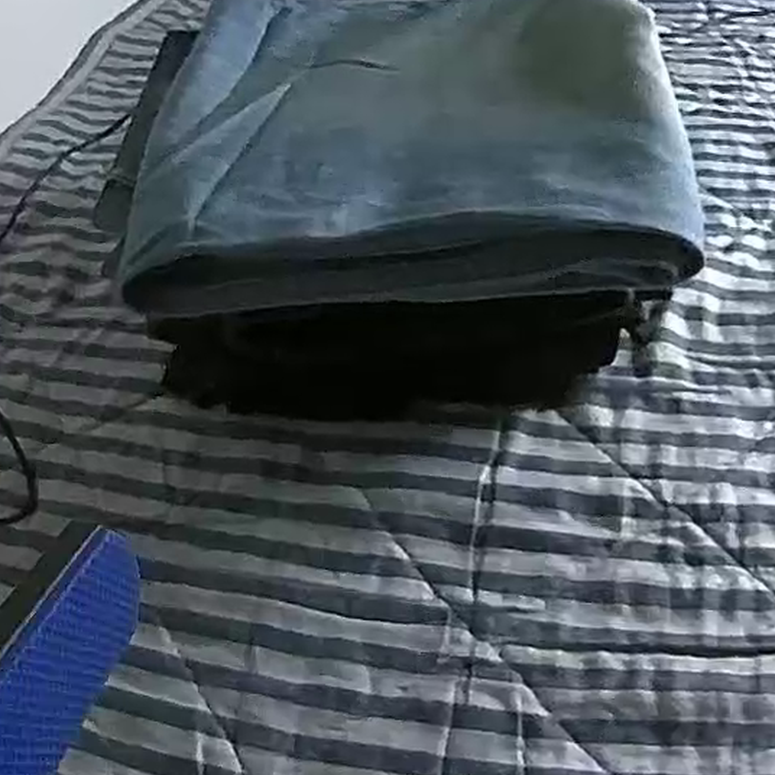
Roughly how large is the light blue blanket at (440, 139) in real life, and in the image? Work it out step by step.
True size ≈ 18.2 cm
Endpoints: (145, 155), (682, 126)
Size in the image = √((682 - 145)² + (155 - 126)²) = 538 px
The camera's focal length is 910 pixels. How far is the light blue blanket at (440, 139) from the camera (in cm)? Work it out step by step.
Depth = focal length · true size / size in the image = 910 · 18.2 / 538 = 30.8 cm
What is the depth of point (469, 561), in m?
0.271
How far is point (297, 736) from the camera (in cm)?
22.7
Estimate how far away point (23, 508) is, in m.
0.283
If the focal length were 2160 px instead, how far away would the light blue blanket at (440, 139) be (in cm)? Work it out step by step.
Depth = focal length · true size / size in the image = 2160 · 18.2 / 538 = 73.1 cm
